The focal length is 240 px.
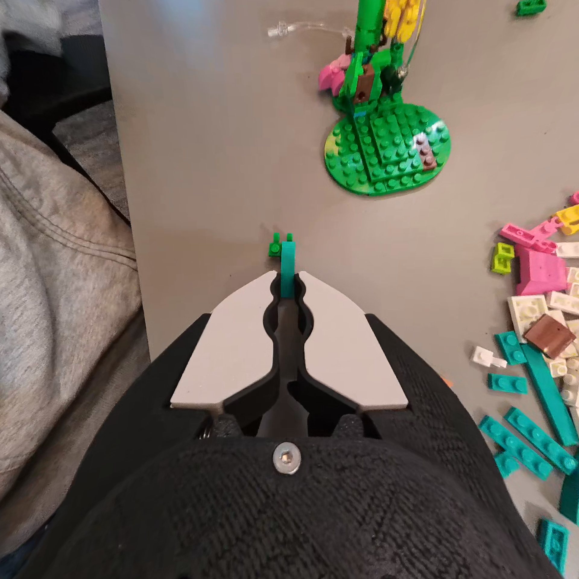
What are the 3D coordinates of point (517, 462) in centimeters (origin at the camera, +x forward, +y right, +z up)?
(11.8, 11.1, -8.4)

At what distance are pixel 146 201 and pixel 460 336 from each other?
22.0 cm

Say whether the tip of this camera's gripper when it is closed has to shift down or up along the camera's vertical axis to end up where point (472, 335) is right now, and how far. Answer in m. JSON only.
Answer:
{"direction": "down", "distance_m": 0.033}

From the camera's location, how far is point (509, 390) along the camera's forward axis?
0.405 ft

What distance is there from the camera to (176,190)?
0.17 metres

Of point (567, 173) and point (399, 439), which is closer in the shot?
point (399, 439)

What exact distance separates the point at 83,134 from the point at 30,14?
1281 mm

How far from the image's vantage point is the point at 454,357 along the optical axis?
13.2 centimetres

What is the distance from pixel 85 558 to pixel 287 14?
0.31 m

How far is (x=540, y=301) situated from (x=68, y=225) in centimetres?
33.6

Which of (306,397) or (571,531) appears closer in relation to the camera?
(306,397)

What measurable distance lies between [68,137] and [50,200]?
4.637ft

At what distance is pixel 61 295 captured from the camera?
18.2 centimetres

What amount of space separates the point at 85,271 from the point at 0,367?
8.6 cm

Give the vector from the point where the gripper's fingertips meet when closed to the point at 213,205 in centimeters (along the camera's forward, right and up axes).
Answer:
(2.3, -5.2, 5.0)

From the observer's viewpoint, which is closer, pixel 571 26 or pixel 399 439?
pixel 399 439

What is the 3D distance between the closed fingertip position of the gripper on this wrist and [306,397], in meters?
0.08

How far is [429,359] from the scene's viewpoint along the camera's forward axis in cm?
13.4

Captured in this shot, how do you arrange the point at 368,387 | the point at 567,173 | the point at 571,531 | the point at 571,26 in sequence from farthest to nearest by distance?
the point at 571,26, the point at 567,173, the point at 571,531, the point at 368,387

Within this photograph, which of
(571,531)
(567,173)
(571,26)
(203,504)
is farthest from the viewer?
(571,26)

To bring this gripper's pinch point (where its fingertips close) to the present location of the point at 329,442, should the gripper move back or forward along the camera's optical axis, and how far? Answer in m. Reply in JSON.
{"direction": "back", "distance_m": 0.092}

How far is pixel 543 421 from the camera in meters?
0.12

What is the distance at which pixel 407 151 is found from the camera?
0.503ft

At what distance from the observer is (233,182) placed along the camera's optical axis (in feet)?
0.56

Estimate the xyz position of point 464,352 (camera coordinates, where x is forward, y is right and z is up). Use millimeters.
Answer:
(132, 95, -34)

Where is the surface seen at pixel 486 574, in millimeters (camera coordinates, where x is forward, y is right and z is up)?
(37, 30, -43)

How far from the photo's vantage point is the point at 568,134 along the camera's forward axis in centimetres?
15.1
